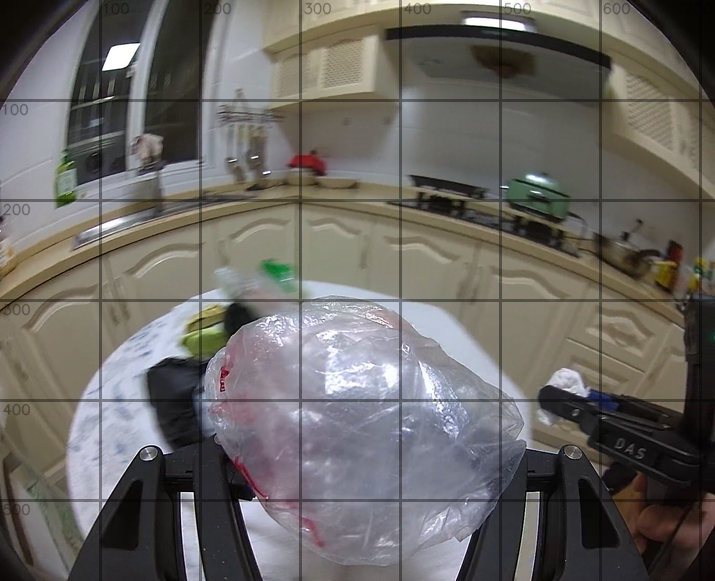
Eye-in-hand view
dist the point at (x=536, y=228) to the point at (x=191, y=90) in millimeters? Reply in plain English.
The estimated distance from the point at (x=191, y=90) to the point at (x=536, y=228) is 1916 millimeters.

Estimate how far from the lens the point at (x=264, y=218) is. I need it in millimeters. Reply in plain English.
The point at (x=264, y=218) is at a depth of 1212 millimeters.

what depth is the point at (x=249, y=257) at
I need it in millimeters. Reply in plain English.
The point at (x=249, y=257) sits 1230 millimeters from the camera.

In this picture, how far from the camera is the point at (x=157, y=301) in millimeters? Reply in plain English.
Seen from the camera, the point at (x=157, y=301) lies at a depth of 918 millimeters.

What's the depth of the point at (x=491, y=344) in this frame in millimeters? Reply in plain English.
Looking through the camera, the point at (x=491, y=344) is about 1044 millimeters away.

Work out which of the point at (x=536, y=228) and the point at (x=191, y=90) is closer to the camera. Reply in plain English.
Weighing the point at (x=536, y=228) against the point at (x=191, y=90) for camera distance, the nearer is the point at (x=536, y=228).

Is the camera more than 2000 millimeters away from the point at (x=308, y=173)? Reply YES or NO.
NO

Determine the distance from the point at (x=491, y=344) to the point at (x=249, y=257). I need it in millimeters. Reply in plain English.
The straight-line distance between the point at (x=491, y=344) and the point at (x=249, y=257) is 1081 millimeters.

